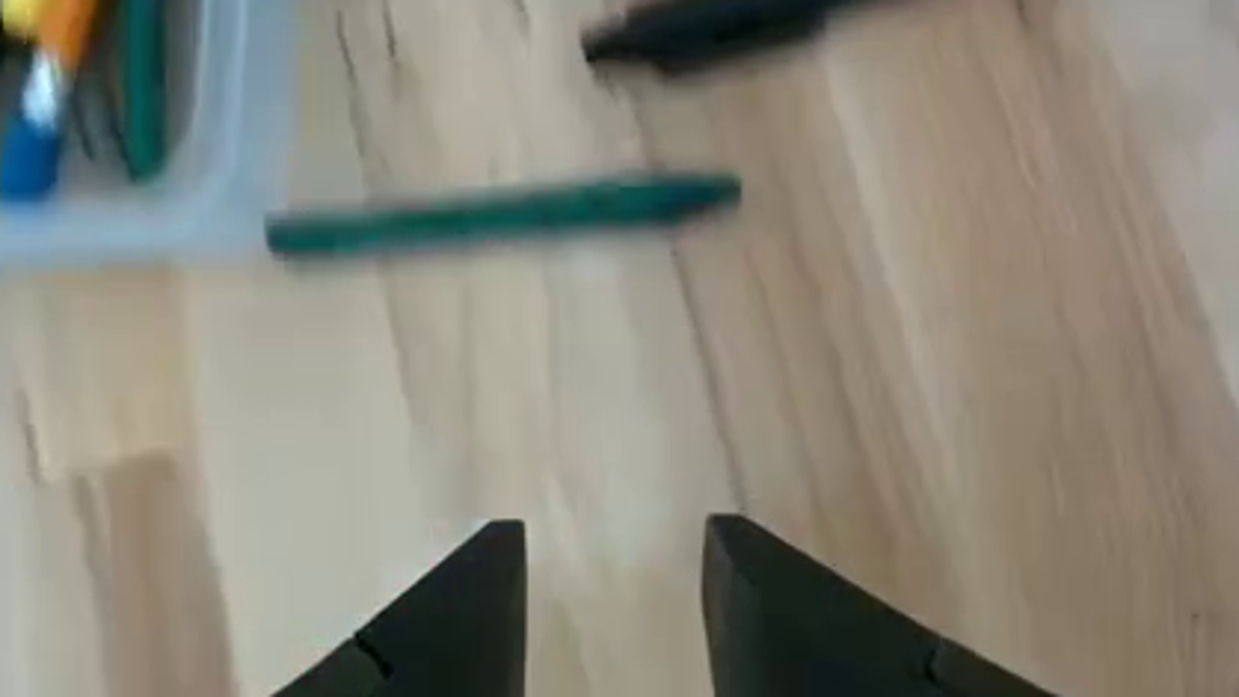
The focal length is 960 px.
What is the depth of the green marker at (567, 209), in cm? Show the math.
Real size ~ 9.1 cm
Edges: (267, 238), (739, 193)
Apparent size = sqrt((739 - 267)**2 + (238 - 193)**2) = 474 px
Distance = focal length * real size / apparent size = 960 * 9.1 / 474 = 18.4 cm
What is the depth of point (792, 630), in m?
0.078
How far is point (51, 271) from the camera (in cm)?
20.3
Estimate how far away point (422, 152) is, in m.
0.186
